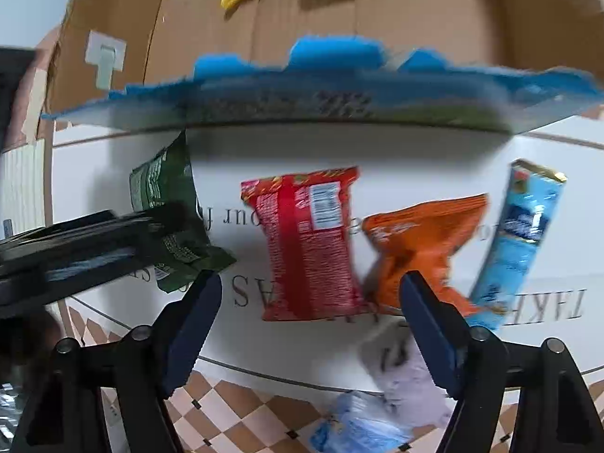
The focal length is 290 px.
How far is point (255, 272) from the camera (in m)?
0.22
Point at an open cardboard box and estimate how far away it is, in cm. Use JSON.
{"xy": [405, 16], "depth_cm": 17.3}
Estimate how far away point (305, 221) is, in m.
0.20
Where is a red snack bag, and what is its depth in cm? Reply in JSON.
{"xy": [309, 245], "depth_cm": 19.6}
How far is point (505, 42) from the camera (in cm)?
14.4
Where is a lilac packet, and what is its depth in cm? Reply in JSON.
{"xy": [410, 381], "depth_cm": 19.5}
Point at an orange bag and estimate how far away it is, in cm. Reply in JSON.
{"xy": [419, 245], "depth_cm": 17.3}
